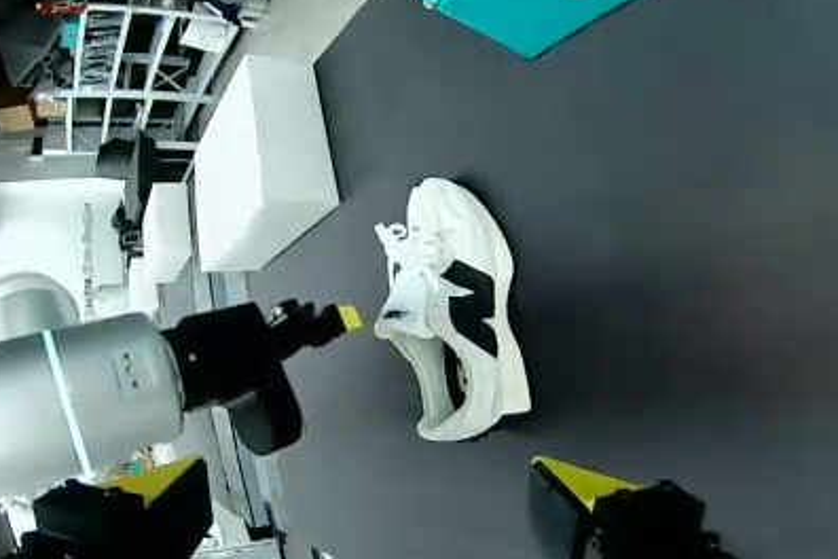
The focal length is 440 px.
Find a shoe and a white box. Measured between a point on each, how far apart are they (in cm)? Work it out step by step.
Shoe: pixel (449, 263), depth ≈ 45.4 cm
White box: pixel (265, 185), depth ≈ 64.7 cm
Gap in the image plane ≈ 27.8 cm
Depth gap = 64.7 - 45.4 = 19.3 cm
Straight-line distance = √(gap in the image plane² + depth gap²) = √(27.8² + 19.3²) = 33.8 cm
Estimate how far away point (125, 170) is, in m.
4.003
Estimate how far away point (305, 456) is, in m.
0.909
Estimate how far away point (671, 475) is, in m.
0.320
